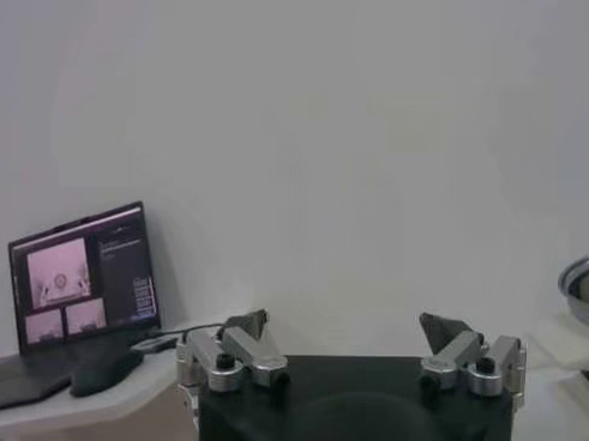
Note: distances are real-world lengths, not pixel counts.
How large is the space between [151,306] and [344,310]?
39.7 cm

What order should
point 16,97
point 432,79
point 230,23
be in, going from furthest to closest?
point 16,97 → point 230,23 → point 432,79

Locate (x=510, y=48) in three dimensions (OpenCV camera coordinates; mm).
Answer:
(358, -285, 627)

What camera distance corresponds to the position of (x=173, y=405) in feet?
2.79

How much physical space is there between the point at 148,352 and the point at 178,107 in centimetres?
50.1

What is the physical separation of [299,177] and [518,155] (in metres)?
0.38

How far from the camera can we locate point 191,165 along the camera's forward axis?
84.6 cm

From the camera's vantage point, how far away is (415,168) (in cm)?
67.6

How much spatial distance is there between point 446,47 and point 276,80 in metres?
0.32

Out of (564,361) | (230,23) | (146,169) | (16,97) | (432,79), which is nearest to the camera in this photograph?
(564,361)

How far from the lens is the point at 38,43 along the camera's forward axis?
3.299 ft

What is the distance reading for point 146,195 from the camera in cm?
88.7

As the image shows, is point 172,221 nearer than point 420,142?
No

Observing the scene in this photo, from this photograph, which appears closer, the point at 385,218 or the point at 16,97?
the point at 385,218

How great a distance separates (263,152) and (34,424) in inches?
21.19

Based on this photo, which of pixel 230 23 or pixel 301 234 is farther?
pixel 230 23

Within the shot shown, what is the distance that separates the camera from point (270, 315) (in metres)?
0.77

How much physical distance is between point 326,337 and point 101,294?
19.64 inches

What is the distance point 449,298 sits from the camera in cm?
64.9

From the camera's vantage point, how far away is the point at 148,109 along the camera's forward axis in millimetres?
890

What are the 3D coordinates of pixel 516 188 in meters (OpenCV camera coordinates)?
(0.362, -0.052, 0.616)

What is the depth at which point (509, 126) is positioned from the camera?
623 millimetres

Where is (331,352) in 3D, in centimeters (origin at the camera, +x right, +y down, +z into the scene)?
(7.0, 24.5, 72.4)
